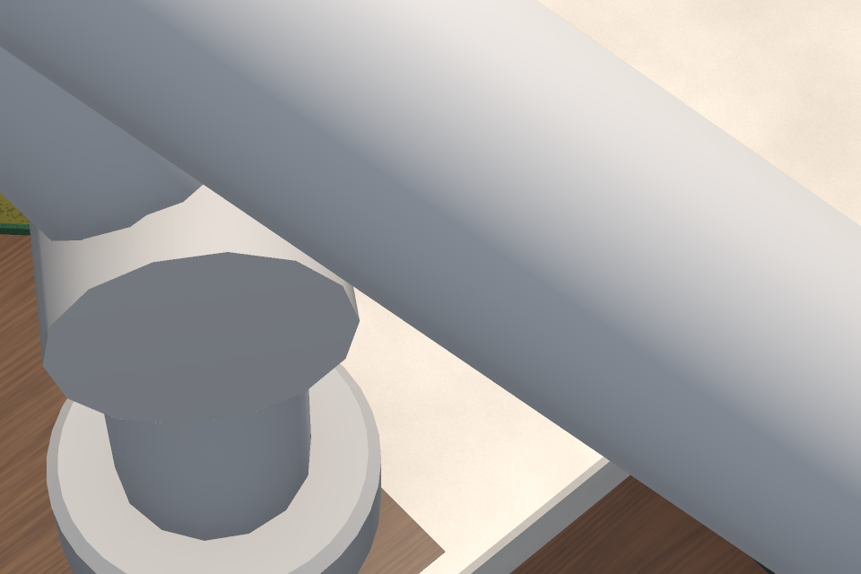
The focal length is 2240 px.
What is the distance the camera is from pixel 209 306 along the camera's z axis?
1.798 ft

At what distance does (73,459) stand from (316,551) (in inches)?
3.24

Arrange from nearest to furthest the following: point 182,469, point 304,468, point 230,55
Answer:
point 230,55 → point 182,469 → point 304,468

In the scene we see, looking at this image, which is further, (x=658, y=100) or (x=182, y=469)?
(x=182, y=469)

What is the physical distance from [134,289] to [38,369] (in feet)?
0.74

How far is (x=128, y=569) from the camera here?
26.54 inches

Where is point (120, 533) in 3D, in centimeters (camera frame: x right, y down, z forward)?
(-9.4, 7.5, 68.1)

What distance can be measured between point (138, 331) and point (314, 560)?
5.89 inches

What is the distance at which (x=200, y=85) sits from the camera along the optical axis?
1.223 ft

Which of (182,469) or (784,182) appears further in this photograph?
(182,469)

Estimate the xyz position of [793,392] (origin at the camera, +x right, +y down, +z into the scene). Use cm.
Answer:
(6.1, 1.8, 37.7)

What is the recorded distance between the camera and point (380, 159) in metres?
0.37

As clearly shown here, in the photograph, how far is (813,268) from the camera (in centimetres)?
38.2

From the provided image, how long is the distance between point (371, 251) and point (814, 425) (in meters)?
0.08

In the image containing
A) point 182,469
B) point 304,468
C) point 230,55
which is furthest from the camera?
point 304,468

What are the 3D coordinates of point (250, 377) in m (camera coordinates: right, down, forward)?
(-0.047, 0.023, 0.579)

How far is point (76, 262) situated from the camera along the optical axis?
54.0 cm

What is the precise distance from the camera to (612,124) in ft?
1.24

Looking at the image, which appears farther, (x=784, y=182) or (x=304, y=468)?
(x=304, y=468)

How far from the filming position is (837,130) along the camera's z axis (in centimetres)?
81.5

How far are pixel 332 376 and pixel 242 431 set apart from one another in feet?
0.28

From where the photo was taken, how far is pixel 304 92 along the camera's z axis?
14.60 inches

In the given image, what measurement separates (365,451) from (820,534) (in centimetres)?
32.3
